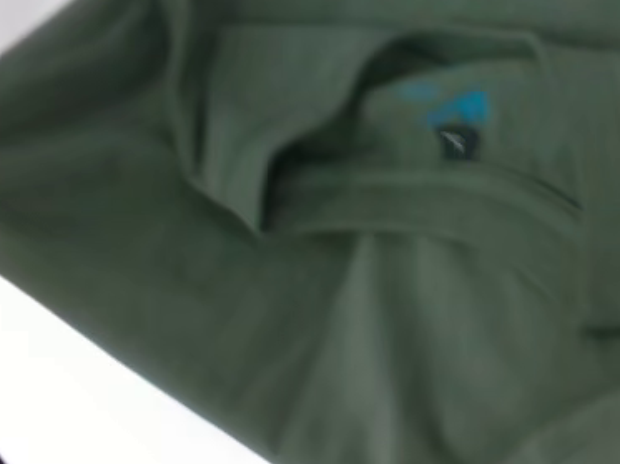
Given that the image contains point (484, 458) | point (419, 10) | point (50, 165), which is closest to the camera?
point (484, 458)

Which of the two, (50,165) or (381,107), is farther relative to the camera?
(50,165)

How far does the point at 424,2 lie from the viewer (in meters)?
0.40

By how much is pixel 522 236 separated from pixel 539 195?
15 millimetres

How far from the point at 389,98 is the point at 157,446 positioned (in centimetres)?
19.8

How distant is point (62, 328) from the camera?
56.2 centimetres

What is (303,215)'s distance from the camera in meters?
0.42

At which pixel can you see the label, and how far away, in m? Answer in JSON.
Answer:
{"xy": [457, 138], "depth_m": 0.372}

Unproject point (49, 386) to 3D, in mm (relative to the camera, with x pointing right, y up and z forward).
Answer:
(-138, -82, 558)

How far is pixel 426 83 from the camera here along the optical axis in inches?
15.33

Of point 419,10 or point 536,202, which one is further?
point 419,10

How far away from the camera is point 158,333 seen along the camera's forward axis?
0.46 meters

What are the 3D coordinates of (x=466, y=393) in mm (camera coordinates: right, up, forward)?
(54, -55, 346)

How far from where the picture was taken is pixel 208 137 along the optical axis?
477 mm

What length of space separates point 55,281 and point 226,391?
0.351ft

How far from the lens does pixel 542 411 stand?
32.2cm

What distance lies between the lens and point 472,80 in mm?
372

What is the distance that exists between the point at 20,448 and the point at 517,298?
0.33 m
